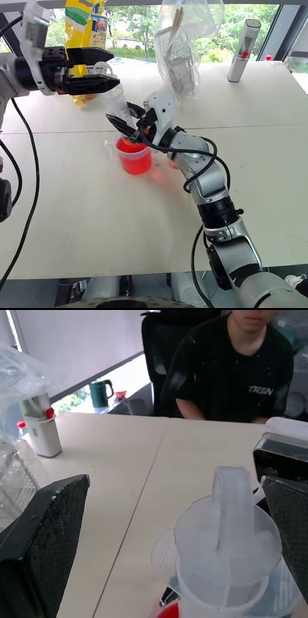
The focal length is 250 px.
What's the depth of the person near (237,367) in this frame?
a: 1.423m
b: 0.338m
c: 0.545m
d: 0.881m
d: 0.881m
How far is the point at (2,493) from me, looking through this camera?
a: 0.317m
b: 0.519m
a: 0.317m
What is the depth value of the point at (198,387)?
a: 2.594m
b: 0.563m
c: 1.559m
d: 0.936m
d: 0.936m
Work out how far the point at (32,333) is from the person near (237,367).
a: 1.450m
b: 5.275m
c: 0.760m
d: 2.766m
c: 0.760m
